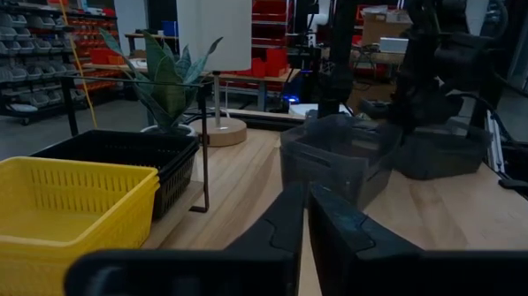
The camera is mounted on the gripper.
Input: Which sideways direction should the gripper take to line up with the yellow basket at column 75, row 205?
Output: left
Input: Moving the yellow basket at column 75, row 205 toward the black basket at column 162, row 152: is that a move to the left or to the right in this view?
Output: right
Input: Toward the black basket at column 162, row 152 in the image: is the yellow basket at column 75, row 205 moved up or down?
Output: up
